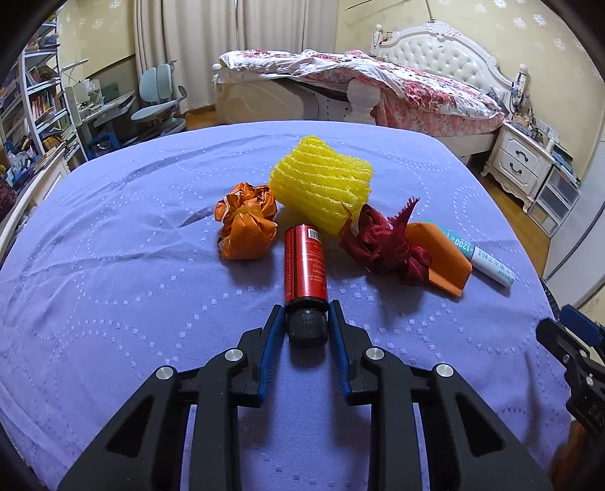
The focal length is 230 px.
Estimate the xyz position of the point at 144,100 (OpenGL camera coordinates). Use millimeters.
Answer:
(-1557, 1497, -1475)

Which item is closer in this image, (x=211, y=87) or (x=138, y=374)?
(x=138, y=374)

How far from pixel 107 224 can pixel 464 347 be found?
0.320 metres

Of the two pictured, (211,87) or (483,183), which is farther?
(211,87)

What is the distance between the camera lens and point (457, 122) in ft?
2.636

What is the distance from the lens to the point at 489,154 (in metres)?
1.367

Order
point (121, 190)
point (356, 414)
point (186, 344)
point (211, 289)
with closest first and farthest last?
point (356, 414)
point (186, 344)
point (211, 289)
point (121, 190)

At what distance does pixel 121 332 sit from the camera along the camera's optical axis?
11.0cm

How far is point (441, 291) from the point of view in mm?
135

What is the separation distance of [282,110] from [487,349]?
3.429 ft

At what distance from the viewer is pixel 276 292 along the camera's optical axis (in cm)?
13.6

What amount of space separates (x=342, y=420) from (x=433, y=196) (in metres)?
0.209

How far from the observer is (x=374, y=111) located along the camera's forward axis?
544 mm

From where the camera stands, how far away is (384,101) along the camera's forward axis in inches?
20.52

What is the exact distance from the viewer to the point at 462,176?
0.232 metres

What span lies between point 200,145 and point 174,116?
2525 millimetres

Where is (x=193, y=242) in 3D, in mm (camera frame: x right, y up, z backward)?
(-83, 9, -160)

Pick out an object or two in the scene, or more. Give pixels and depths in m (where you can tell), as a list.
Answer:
- dark red ribbon (382, 245): 0.125 m
- crumpled orange wrapper (245, 230): 0.127 m
- red bottle (306, 264): 0.122 m
- purple cloth (114, 302): 0.123 m
- yellow foam net (321, 188)
